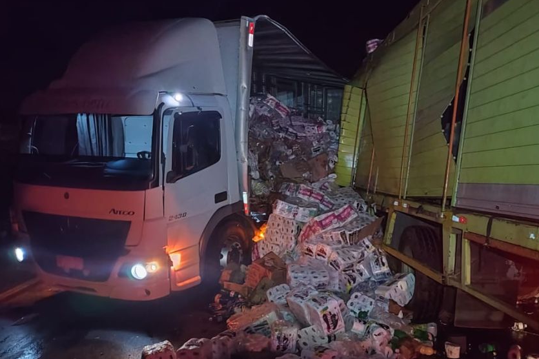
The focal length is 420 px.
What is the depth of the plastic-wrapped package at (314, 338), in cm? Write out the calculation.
Opposite edges: (297, 339), (328, 339)
Physical span ≈ 31.3 cm
Span in pixels = 328 − 297 = 31 px
Depth = focal length × physical span / span in pixels = 420 × 31.3 / 31 = 424.1 cm
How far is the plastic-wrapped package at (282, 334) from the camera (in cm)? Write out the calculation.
Opposite edges: (284, 320), (284, 352)
Physical span ≈ 32.6 cm
Span in pixels = 352 − 320 = 32 px
Depth = focal length × physical span / span in pixels = 420 × 32.6 / 32 = 427.9 cm
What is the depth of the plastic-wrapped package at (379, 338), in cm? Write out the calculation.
Opposite edges: (380, 324), (380, 352)
Physical span ≈ 28.6 cm
Span in pixels = 352 − 324 = 28 px
Depth = focal length × physical span / span in pixels = 420 × 28.6 / 28 = 429.0 cm
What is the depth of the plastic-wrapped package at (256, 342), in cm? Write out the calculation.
Opposite edges: (238, 342), (270, 343)
Physical span ≈ 31.7 cm
Span in pixels = √((270 − 238)² + (343 − 342)²) = 32 px
Depth = focal length × physical span / span in pixels = 420 × 31.7 / 32 = 416.1 cm
